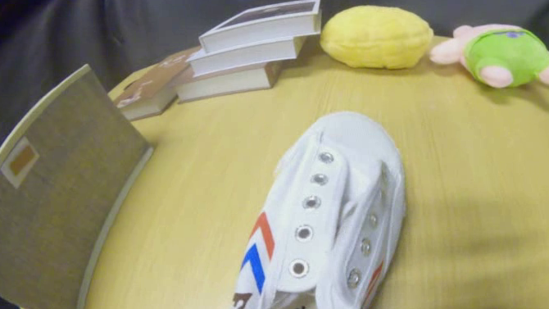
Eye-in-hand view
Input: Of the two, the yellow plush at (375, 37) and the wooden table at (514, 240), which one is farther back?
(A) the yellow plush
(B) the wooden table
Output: A
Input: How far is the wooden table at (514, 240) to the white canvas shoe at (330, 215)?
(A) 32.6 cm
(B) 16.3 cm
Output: B
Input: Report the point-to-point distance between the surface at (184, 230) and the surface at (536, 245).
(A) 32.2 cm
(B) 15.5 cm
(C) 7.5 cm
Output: A
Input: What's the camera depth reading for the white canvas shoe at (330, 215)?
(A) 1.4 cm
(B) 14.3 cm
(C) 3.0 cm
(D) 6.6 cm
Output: B
